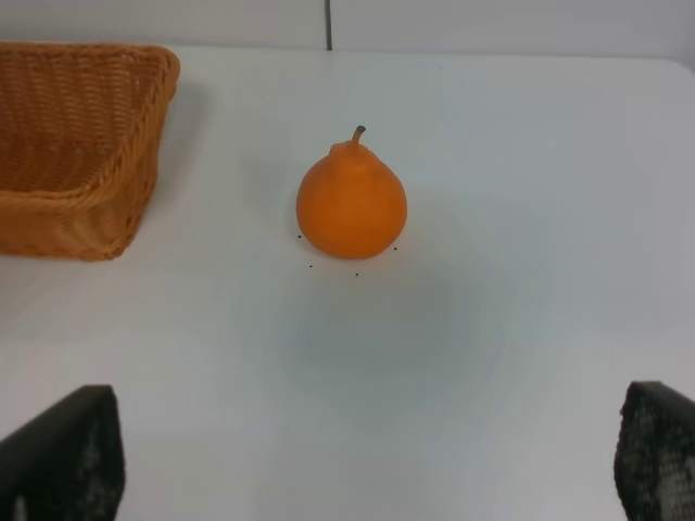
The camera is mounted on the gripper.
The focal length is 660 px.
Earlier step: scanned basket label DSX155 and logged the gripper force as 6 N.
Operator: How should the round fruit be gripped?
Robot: Gently, around its sides.
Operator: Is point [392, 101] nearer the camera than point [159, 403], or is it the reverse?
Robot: Point [159, 403]
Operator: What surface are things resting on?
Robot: They are on a smooth white surface.
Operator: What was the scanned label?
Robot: DSX155
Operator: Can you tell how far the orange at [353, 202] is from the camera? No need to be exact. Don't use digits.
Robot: Forty-six centimetres
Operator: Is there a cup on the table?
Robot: No, there is no cup in view.
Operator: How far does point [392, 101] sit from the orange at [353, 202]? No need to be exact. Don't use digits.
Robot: Twenty centimetres
